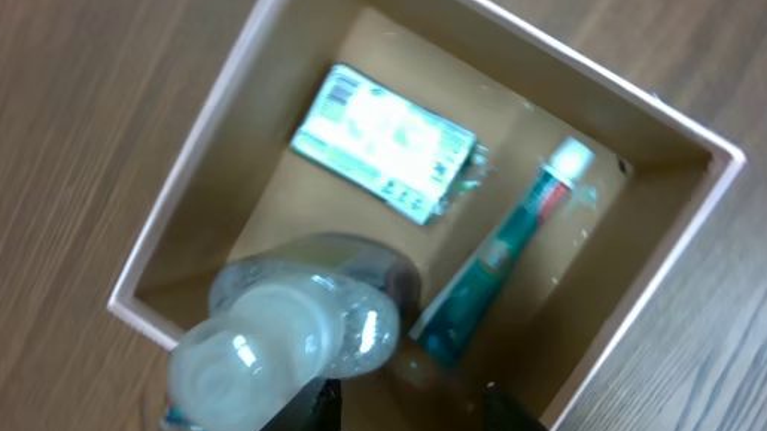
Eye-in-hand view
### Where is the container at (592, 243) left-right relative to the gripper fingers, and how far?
Right 104 mm

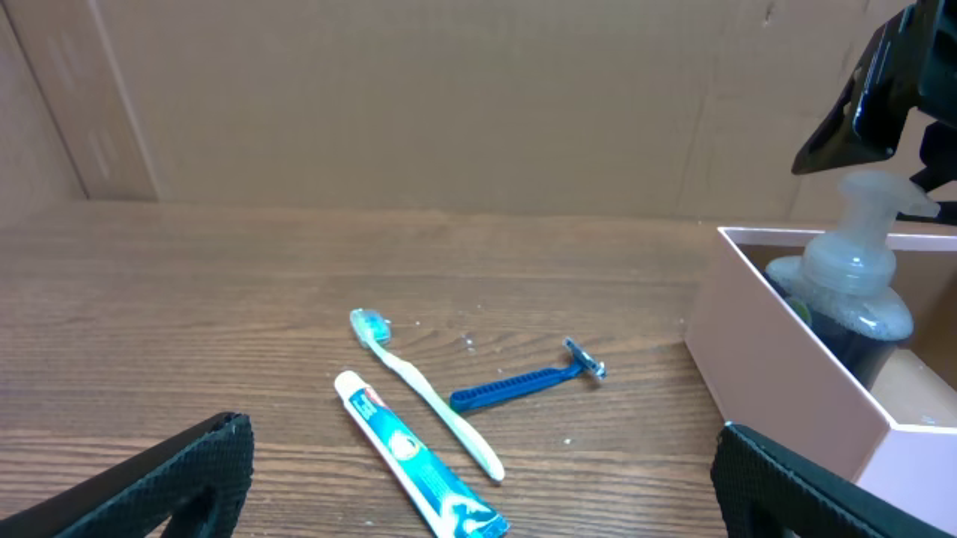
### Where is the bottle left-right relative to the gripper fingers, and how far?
Right 190 mm

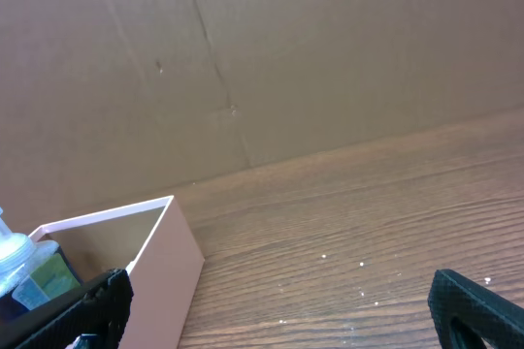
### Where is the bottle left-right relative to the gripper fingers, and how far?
Left 243 mm

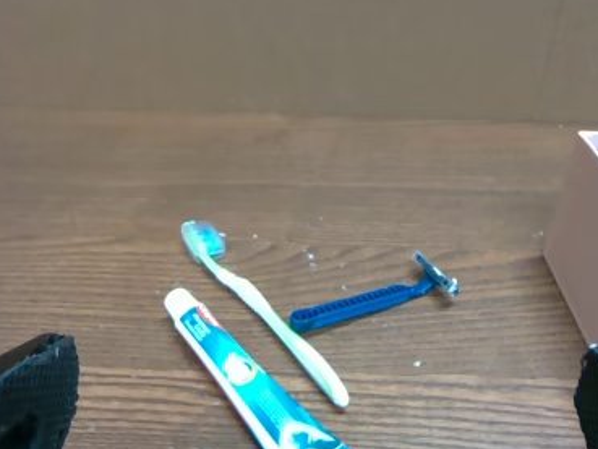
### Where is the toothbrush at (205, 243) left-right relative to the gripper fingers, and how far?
Left 87 mm

